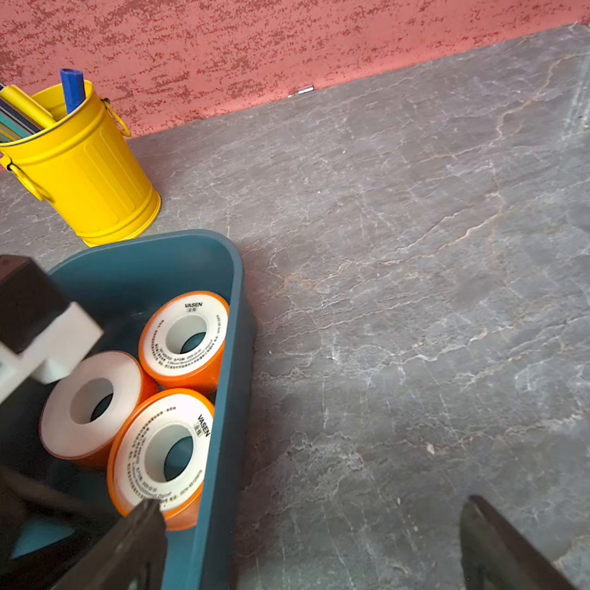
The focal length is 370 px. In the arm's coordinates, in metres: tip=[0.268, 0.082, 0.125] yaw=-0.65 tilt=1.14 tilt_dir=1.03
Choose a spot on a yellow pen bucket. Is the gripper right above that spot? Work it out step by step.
Yellow pen bucket: pixel (84, 173)
Where the gripper would land: (361, 568)
Gap right in the picture ≈ -0.210 m
Gap up in the picture ≈ 0.268 m
Picture right, in the arm's axes = (cos(yaw), sin(yaw)) = (cos(-0.65), sin(-0.65)) = (0.796, -0.605)
Picture up, in the arm's axes = (-sin(yaw), cos(yaw)) = (0.605, 0.796)
Move = gap right * picture right + gap up * picture up = -0.210 * (0.796, -0.605) + 0.268 * (0.605, 0.796) = (-0.005, 0.340) m
New position = tip + move = (0.268, 0.082) + (-0.005, 0.340) = (0.263, 0.422) m
Distance to move = sqrt((-0.005)^2 + 0.340^2) = 0.340 m
Lined up (within 0.02 m)? 0.340 >= 0.02, so no
